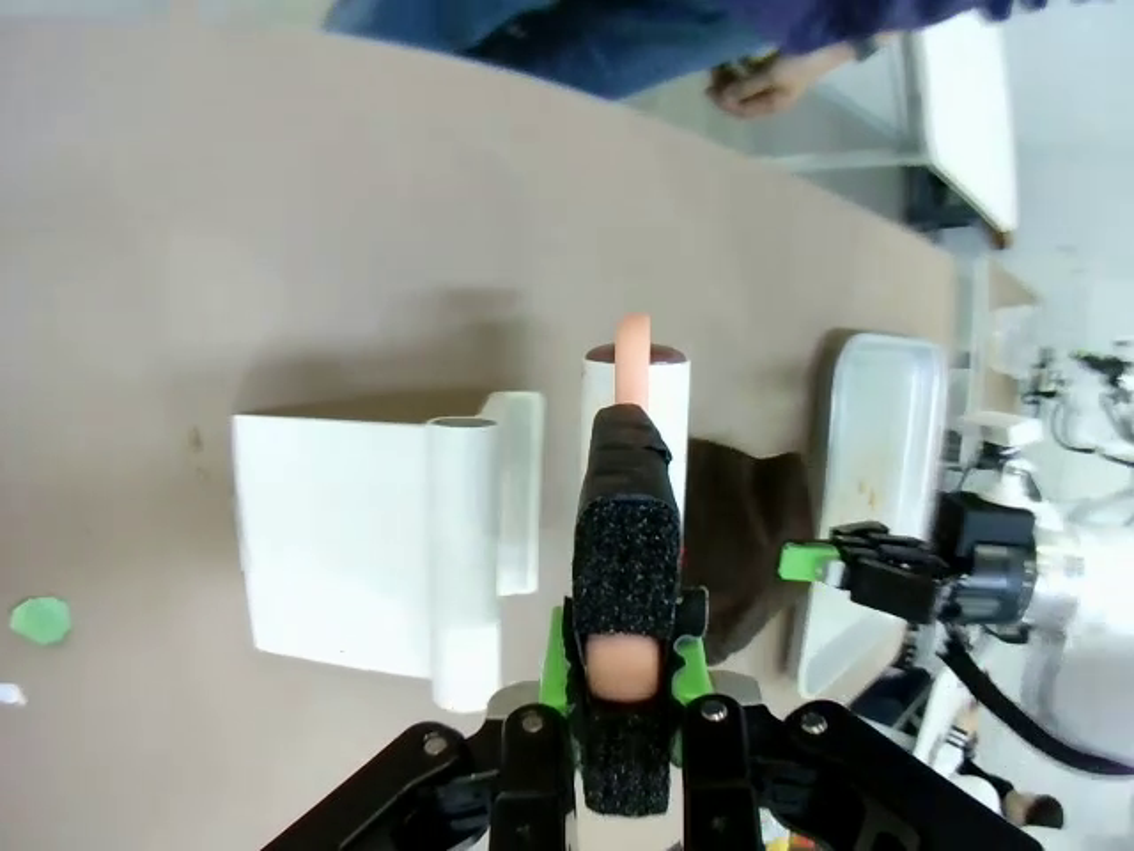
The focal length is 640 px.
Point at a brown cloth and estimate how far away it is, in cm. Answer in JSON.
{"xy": [746, 504], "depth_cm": 45.2}
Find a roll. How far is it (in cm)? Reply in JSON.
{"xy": [463, 444], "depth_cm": 20.7}
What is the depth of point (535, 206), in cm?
31.2
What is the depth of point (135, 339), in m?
0.202
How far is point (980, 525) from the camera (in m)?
0.360
